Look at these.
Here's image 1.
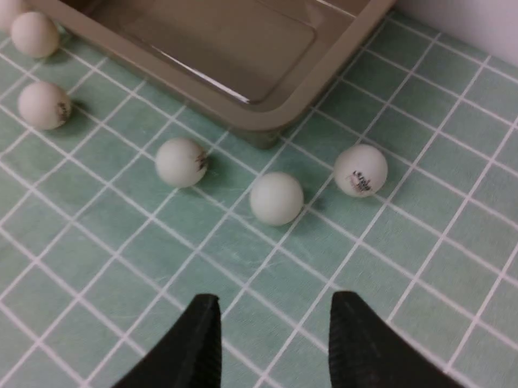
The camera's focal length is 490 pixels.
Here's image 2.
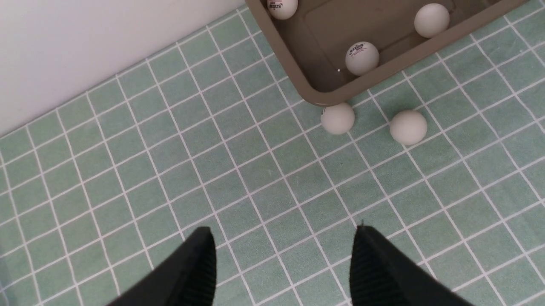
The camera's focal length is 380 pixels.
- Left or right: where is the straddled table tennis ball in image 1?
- Left.
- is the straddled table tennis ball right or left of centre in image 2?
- Right.
